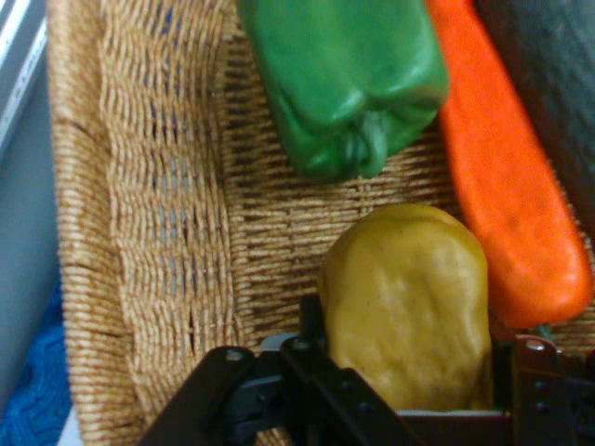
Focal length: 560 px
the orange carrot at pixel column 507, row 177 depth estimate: 20.8 centimeters
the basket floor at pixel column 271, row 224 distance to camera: 24.2 centimeters
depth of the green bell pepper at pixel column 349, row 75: 18.5 centimeters
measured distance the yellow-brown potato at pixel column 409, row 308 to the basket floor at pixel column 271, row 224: 10.3 centimeters
